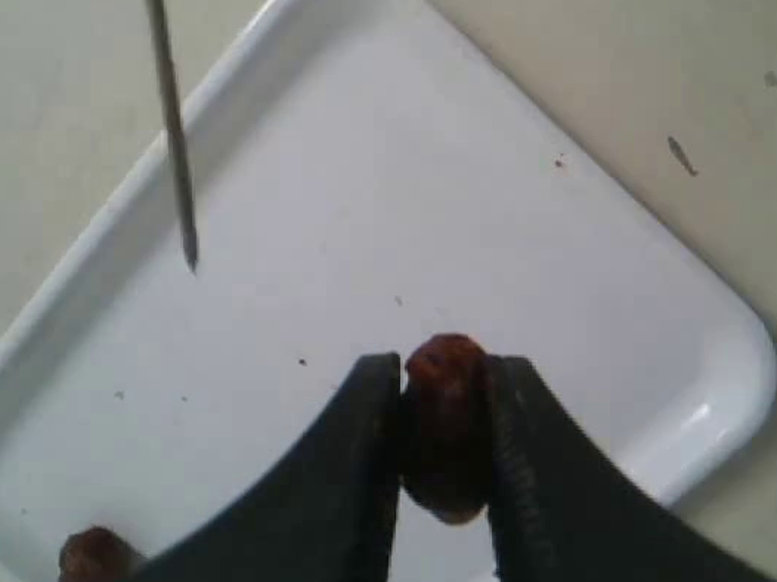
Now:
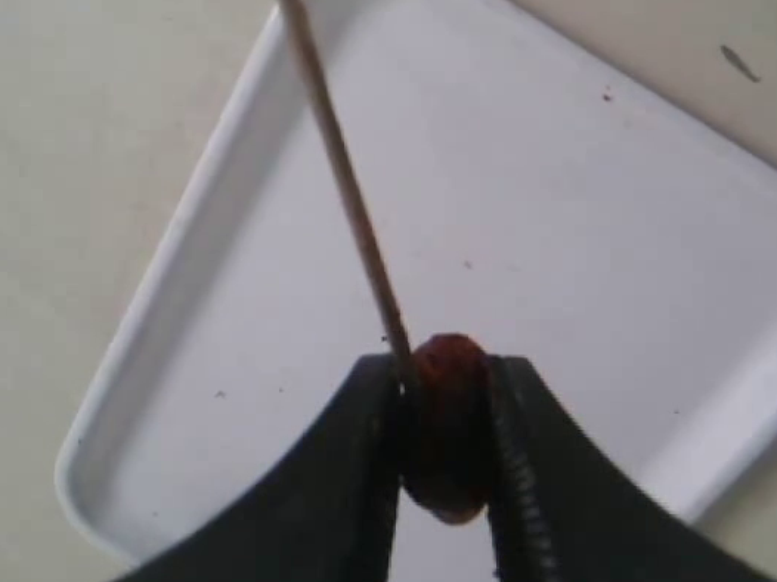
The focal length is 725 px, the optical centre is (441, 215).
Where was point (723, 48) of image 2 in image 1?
[669, 139]
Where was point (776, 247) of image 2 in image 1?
[688, 329]
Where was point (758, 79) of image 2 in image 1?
[696, 172]
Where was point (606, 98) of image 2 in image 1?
[558, 164]
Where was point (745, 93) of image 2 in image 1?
[683, 183]
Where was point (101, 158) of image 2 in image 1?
[41, 128]
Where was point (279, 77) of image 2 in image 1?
[247, 83]
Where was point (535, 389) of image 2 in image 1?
on the gripper
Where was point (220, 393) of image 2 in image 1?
[118, 390]
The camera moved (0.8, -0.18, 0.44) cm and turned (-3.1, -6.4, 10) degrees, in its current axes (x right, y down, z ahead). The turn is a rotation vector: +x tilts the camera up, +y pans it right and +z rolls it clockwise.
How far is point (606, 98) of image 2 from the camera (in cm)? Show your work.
Match in image 1: (558, 164)
Lens distortion: small
Corrected for the turn = (558, 164) rotated by (3.1, 6.4, -10) degrees = (629, 95)
Disparity in x = 629 - 606 = 23 px
Pixels from centre = 629 - 441 = 188 px
Depth = (focal length × move right - pixels from centre × move ahead) / disparity = (725 × 0.8 - 188 × 0.44) / 23 = (580 - 82.72) / 23 = 497.28 / 23 = 21.6 cm
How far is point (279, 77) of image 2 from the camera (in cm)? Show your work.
Match in image 1: (247, 83)
Lens distortion: small
Corrected for the turn = (247, 83) rotated by (3.1, 6.4, -10) degrees = (307, 74)
Disparity in x = 307 - 279 = 28 px
Pixels from centre = 307 - 441 = -134 px
Depth = (focal length × move right - pixels from centre × move ahead) / disparity = (725 × 0.8 - (-134) × 0.44) / 28 = (580 - (-58.96)) / 28 = 638.96 / 28 = 22.8 cm
